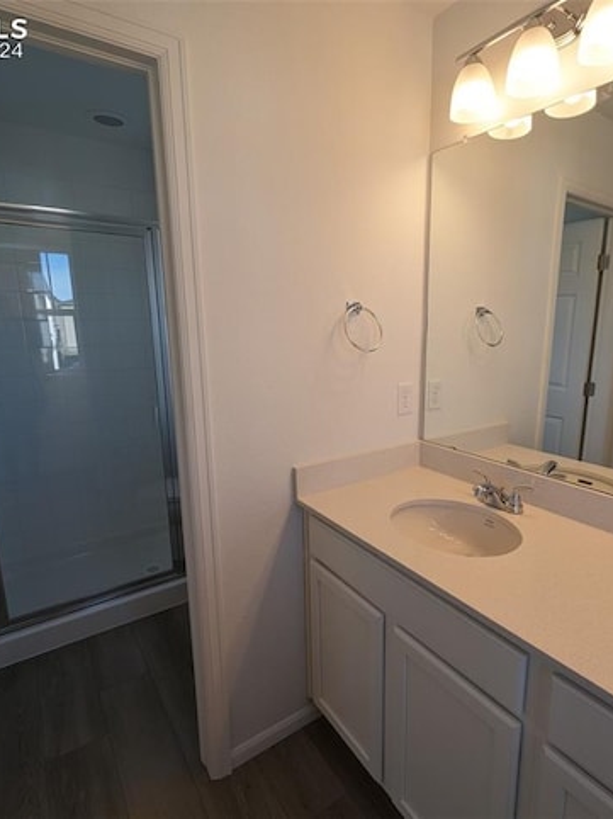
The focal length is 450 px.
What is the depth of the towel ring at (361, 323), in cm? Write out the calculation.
Edges: (361, 302), (361, 352)
True span ≈ 17.3 cm
Apparent span = 352 − 302 = 50 px
Depth = focal length × true span / apparent span = 450 × 17.3 / 50 = 155.7 cm
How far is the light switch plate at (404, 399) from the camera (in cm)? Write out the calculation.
Edges: (406, 382), (405, 416)
True span ≈ 13.1 cm
Apparent span = √((406 − 405)² + (416 − 382)²) = 34 px
Depth = focal length × true span / apparent span = 450 × 13.1 / 34 = 173.4 cm
